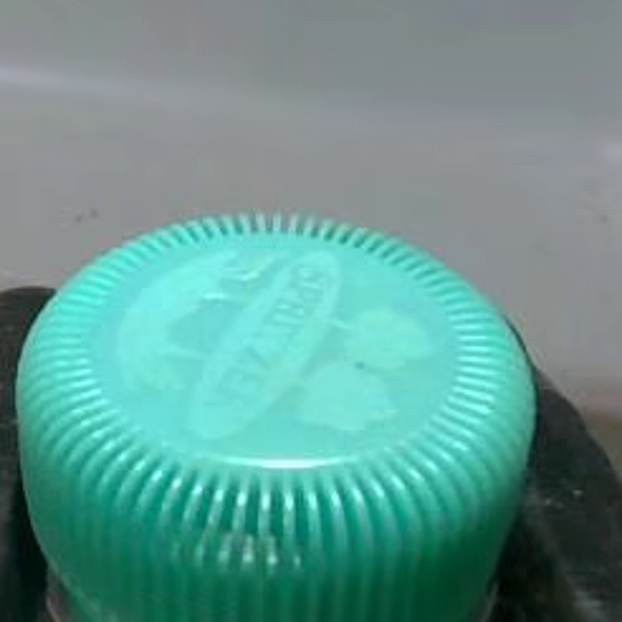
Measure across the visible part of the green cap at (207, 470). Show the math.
Actual size: about 3.1 cm
Edges: (24, 470), (522, 470)
Size in the image = 522 - 24 = 498 px
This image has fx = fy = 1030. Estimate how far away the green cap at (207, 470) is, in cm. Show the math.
Depth = focal length * actual size / size in the image = 1030 * 3.1 / 498 = 6.4 cm
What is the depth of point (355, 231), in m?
0.076
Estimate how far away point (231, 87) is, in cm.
21.2
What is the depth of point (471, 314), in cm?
7.0
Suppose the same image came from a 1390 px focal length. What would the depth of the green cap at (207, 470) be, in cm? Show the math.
Depth = focal length * actual size / size in the image = 1390 * 3.1 / 498 = 8.7 cm
